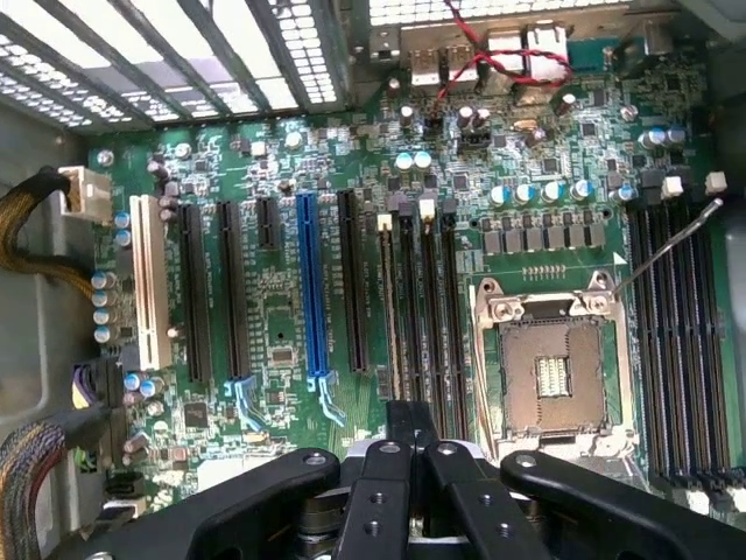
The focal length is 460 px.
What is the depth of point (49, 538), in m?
0.214
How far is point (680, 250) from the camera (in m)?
0.224
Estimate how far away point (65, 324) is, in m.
0.225
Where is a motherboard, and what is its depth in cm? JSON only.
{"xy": [307, 271], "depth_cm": 22.8}
